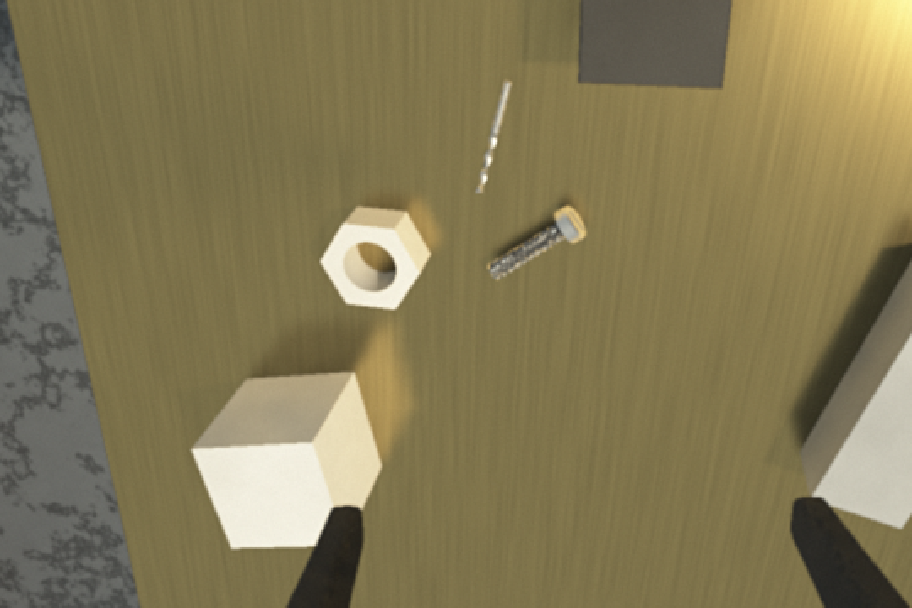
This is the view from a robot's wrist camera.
Where is the drill bit relative to my fingertips, in my own frame? Tell me briefly. Answer: Estimate: 1.6 cm to the left, 2.5 cm up and 23.9 cm forward.
From the wrist camera view, is the block seen at (287, 458) on the gripper's left side? Answer: yep
my fingertips and the nut, less than 20 cm apart? Answer: nope
Work out how far the gripper fingertips are from the bolt. Tell me briefly. Answer: It measures 23.6 cm.
left/right distance from the fingertips to the point at (156, 372)
Tell me briefly. Answer: Looks like 19.3 cm to the left.
What forward advance puts the fingertips level with the block seen at (287, 458)? Tell me briefly. Answer: Around 21.7 cm forward.
Please estimate how far the point at (156, 372) lies ahead of the gripper tips along its pointing axis. Tell me briefly. Answer: Close to 28.9 cm.
What distance along the pointing axis separates the jaws from the point at (303, 249)? Tell me briefly. Answer: That'd be 26.5 cm.
